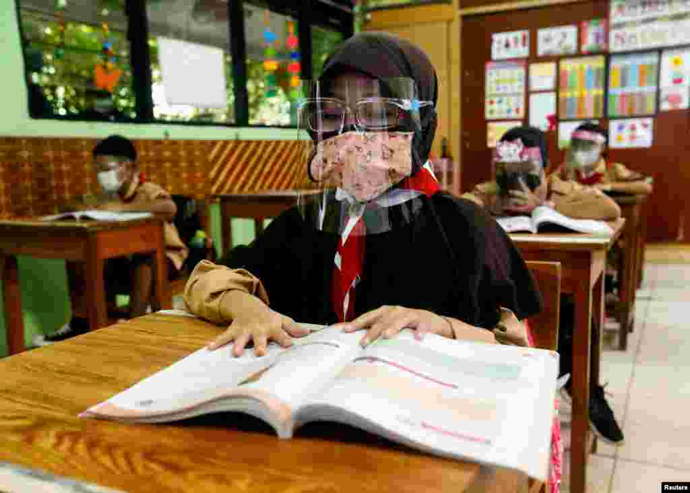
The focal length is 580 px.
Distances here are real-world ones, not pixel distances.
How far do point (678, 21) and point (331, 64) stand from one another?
522 centimetres

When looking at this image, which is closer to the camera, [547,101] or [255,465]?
[255,465]

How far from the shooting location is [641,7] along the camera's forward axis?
16.7 feet

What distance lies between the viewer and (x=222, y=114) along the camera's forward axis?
14.1 feet

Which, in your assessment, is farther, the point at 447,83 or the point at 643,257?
the point at 447,83

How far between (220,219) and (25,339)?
1.33m

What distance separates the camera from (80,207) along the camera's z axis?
289 cm

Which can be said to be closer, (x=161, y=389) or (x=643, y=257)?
(x=161, y=389)

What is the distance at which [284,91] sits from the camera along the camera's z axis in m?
5.02

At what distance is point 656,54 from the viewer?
16.7 ft

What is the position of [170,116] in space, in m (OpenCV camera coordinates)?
(-1.15, -0.85, 3.80)

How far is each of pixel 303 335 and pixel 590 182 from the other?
10.1 feet

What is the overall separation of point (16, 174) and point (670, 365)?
3117 millimetres

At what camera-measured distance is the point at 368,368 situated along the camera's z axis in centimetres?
57

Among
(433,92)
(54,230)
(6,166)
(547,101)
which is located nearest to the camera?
(433,92)

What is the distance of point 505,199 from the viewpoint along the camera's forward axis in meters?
2.22

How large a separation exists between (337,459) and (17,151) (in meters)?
2.86

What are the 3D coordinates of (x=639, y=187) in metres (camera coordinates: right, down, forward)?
(1.78, -0.36, 3.50)

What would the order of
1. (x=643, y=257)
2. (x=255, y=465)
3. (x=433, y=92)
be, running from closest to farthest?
1. (x=255, y=465)
2. (x=433, y=92)
3. (x=643, y=257)

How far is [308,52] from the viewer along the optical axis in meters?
5.27

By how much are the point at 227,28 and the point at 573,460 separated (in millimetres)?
3870

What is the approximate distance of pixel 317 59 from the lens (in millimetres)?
5559

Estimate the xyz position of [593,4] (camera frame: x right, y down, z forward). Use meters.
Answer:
(2.27, -2.22, 5.31)
